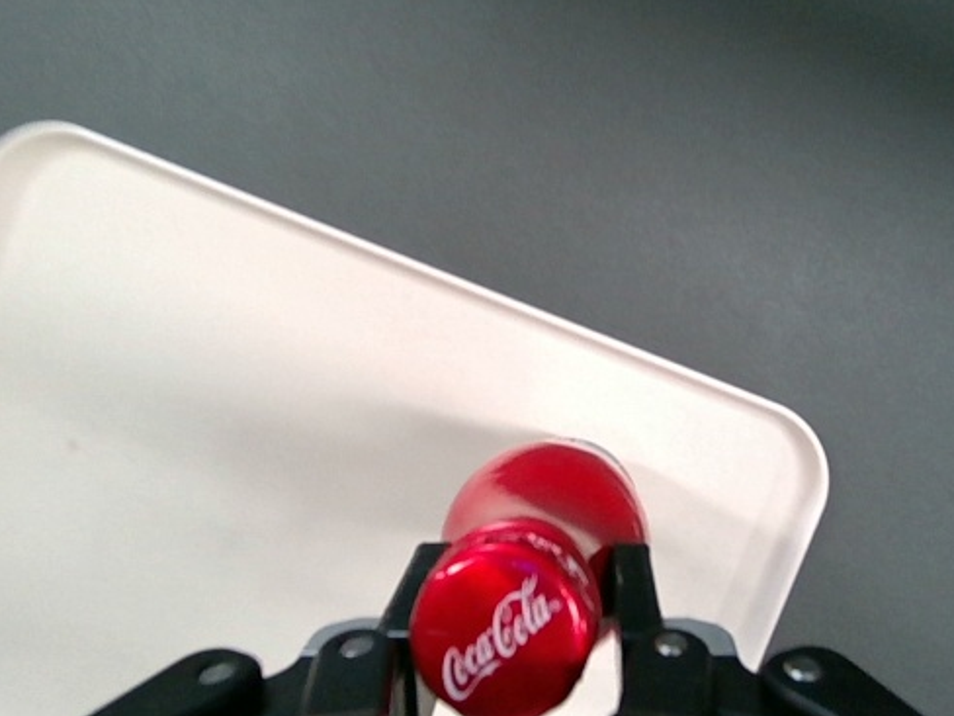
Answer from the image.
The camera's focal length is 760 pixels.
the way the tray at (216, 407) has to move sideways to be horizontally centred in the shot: right.
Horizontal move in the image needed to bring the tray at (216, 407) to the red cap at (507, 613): right.
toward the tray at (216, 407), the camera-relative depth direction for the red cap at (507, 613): farther
